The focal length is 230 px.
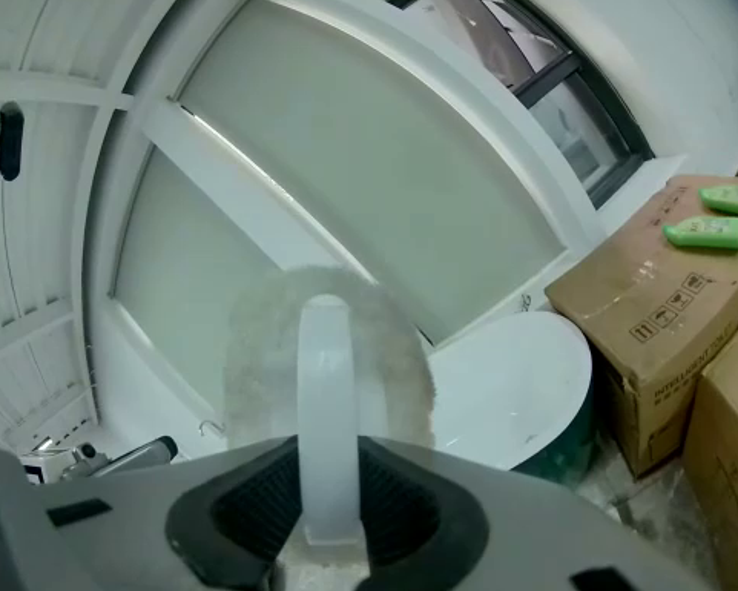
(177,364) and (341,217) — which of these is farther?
(177,364)

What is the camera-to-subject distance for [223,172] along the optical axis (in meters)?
0.845

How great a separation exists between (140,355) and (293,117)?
1951 millimetres

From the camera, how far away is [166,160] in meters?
0.931

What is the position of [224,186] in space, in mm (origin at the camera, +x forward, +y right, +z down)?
(863, -616, -495)

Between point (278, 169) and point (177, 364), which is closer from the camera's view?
point (278, 169)

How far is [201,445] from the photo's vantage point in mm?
1447

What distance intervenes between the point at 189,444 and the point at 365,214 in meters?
2.370

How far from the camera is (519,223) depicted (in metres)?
0.892

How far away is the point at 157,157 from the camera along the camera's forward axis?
92.6 centimetres

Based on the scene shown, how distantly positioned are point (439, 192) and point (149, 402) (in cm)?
268.3

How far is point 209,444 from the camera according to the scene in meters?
1.414

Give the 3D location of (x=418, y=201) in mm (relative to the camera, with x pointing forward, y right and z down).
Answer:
(926, 204, -381)

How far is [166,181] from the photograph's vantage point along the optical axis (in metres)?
0.969

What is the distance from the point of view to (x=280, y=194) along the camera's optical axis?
3.060 ft

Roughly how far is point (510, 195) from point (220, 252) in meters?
1.371

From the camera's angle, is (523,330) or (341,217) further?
(341,217)
